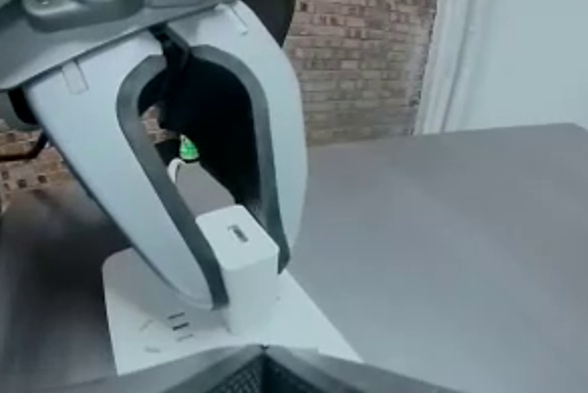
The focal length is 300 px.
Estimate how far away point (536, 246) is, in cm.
19.2
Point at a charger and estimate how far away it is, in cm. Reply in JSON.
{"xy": [236, 240], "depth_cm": 11.4}
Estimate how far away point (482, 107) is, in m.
1.374
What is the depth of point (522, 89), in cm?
115.4
